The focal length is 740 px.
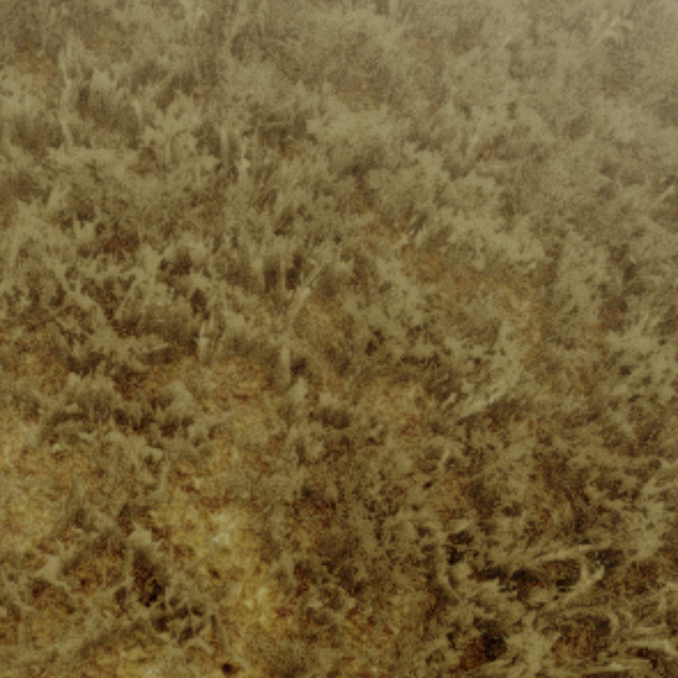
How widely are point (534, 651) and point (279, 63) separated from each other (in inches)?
174

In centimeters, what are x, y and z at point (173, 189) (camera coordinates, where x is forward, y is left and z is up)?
(459, 100, 86)

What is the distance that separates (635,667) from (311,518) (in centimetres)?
186

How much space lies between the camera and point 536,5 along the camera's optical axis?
7183 mm

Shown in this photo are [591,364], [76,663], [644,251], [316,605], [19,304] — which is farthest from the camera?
[644,251]

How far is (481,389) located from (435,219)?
1.37 metres

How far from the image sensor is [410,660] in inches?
138

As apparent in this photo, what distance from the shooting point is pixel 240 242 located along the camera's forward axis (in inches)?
176

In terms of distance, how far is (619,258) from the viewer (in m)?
6.26

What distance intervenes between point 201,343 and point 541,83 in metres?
4.06

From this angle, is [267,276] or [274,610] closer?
[274,610]

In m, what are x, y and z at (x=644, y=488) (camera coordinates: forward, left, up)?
(4.36, -1.82, -0.92)

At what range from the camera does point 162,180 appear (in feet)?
15.0

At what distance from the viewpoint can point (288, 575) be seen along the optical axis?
3628mm

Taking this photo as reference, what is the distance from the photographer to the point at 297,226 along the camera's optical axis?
4.67 m

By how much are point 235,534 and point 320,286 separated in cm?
179

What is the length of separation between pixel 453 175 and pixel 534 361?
1666mm

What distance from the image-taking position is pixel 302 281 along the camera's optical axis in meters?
4.57

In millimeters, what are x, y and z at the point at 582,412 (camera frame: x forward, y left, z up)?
(5073, -1666, -535)

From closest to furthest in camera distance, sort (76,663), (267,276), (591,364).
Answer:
1. (76,663)
2. (267,276)
3. (591,364)

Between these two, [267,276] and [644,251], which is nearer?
[267,276]

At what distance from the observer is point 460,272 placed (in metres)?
5.52
